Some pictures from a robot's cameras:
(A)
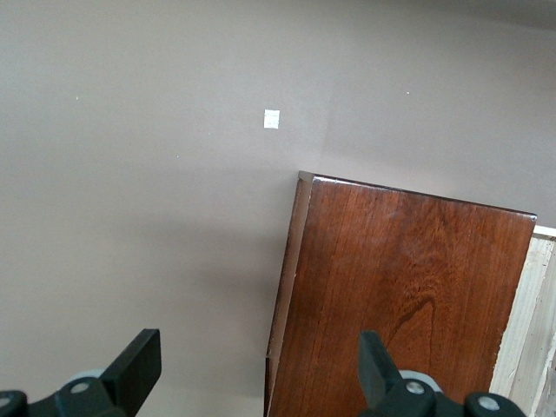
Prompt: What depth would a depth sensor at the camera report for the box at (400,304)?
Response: ~0.380m

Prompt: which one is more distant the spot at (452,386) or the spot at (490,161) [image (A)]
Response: The spot at (490,161)

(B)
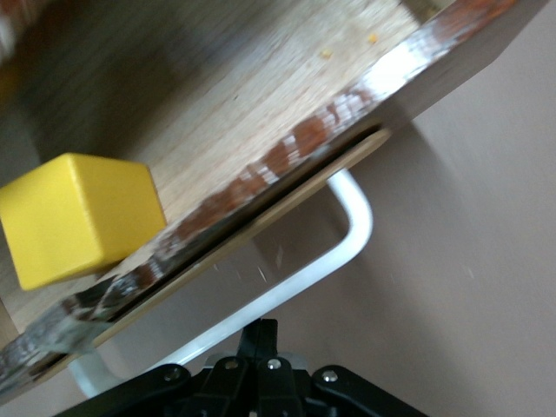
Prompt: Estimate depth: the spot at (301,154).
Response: ~0.102m

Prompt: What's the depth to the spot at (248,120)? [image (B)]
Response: ~0.177m

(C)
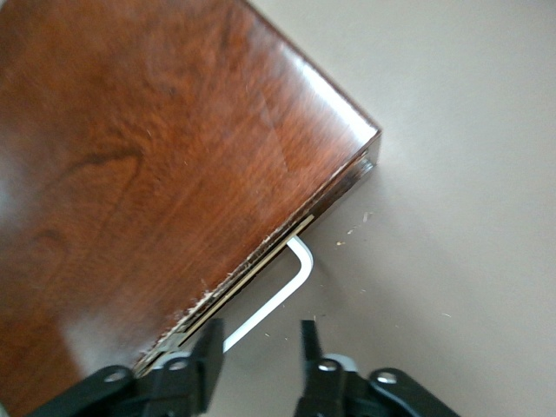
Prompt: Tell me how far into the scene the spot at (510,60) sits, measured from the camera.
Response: ~0.341m

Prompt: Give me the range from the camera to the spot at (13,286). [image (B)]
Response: ~0.222m

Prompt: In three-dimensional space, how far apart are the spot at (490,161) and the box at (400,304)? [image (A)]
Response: ~0.355m

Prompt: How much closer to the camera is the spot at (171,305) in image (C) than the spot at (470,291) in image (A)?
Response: 0.162m

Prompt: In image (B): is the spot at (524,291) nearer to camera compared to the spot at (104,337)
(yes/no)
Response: No

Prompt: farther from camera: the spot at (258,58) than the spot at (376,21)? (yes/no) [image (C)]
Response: No

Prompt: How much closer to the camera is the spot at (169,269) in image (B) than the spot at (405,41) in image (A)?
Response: 0.424m

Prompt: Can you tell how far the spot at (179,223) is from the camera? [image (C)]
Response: ~0.214m

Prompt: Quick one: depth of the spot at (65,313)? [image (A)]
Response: ~0.587m

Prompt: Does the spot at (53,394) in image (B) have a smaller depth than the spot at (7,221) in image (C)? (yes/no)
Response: No

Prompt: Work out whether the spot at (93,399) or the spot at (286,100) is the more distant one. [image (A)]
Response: The spot at (286,100)

